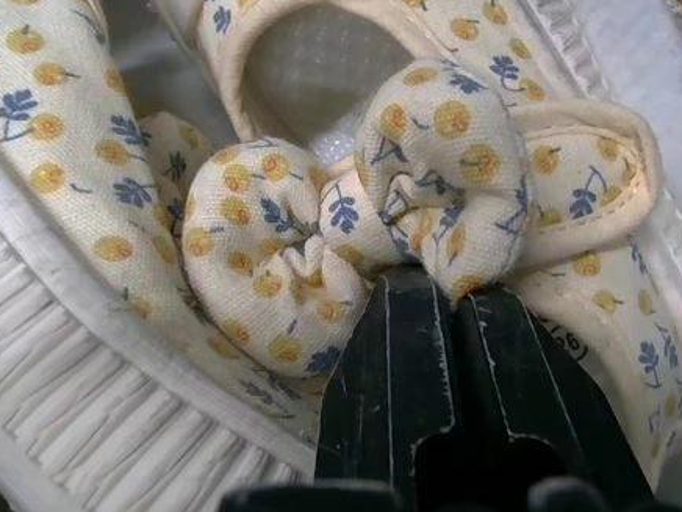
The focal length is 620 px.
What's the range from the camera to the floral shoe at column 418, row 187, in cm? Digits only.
9.1
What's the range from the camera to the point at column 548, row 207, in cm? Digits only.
9.6
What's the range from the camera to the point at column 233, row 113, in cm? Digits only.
12.4
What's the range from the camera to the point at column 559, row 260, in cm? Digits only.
9.8
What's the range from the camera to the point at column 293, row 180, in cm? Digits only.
10.1
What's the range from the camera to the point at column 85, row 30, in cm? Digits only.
10.8
